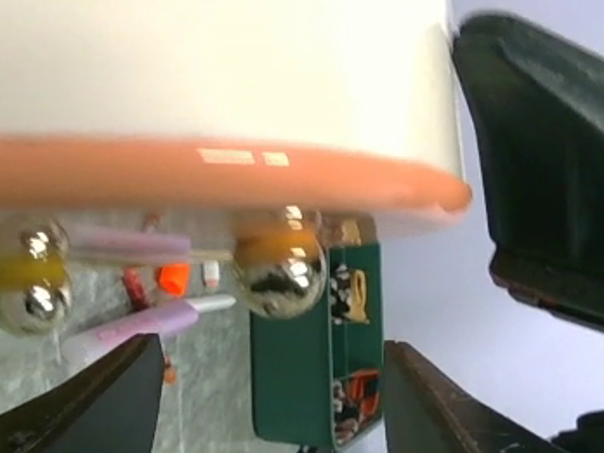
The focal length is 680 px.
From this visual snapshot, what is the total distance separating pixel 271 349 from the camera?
25.58 inches

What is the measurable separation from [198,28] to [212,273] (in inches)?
20.03

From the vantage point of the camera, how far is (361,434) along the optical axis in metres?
0.735

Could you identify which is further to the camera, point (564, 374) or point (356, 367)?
point (564, 374)

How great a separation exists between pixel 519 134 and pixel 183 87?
11.1 centimetres

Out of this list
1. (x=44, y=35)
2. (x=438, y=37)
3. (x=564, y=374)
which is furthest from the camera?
(x=564, y=374)

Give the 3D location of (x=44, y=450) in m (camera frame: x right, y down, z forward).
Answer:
(-0.032, 0.028, 0.082)

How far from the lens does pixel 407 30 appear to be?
0.375ft

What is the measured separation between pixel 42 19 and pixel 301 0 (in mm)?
35

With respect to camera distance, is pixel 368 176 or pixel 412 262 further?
pixel 412 262

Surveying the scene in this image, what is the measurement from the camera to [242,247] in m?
0.154

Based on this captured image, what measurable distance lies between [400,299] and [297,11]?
0.897 meters

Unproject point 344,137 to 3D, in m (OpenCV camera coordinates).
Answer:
(0.006, -0.013, 0.100)

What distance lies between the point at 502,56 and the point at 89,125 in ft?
0.326

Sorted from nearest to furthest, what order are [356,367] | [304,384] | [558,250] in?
[558,250], [304,384], [356,367]

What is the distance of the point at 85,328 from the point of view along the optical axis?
0.420 m

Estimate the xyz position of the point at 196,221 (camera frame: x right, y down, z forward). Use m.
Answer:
(-0.017, -0.001, 0.110)

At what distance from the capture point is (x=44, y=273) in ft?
0.583

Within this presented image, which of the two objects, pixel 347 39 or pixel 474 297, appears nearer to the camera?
pixel 347 39

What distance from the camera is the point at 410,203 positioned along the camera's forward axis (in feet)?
0.392

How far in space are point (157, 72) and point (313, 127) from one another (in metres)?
0.024

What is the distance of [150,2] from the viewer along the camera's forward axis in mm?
83

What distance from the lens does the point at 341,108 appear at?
0.100 meters
